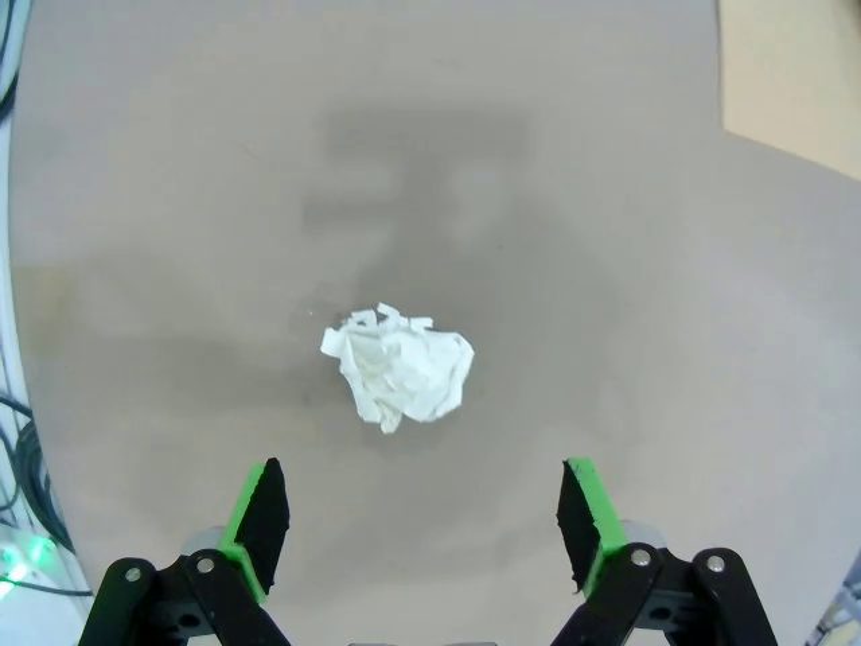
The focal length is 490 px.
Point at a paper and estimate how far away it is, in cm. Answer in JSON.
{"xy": [401, 366], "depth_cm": 16.8}
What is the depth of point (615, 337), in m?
0.204
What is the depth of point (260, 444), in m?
0.207
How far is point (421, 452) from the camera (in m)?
0.212
